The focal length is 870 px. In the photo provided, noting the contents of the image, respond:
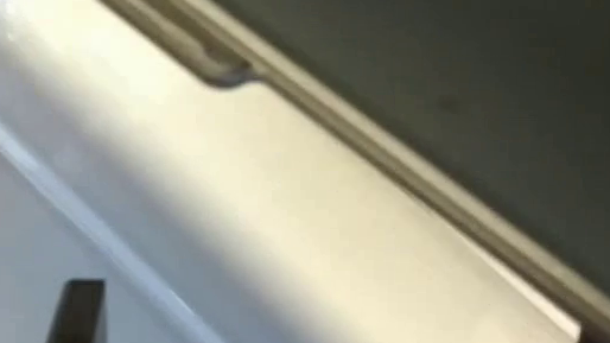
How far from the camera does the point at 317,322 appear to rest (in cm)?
32.7

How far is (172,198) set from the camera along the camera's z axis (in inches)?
13.18

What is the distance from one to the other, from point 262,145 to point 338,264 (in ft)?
0.185

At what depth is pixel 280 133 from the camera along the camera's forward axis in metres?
0.355

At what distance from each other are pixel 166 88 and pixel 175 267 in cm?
7.6

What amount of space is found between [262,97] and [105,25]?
7.3 cm

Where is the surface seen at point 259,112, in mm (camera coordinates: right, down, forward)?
(-19, -24, 358)

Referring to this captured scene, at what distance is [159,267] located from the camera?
1.058 feet

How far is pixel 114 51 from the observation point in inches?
14.00

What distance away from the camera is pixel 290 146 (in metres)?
0.354

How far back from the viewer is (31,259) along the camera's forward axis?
0.314m

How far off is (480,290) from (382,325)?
0.042 metres

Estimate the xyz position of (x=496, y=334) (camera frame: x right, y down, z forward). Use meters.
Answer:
(0.071, 0.062, 0.341)

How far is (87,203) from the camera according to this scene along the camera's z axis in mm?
327
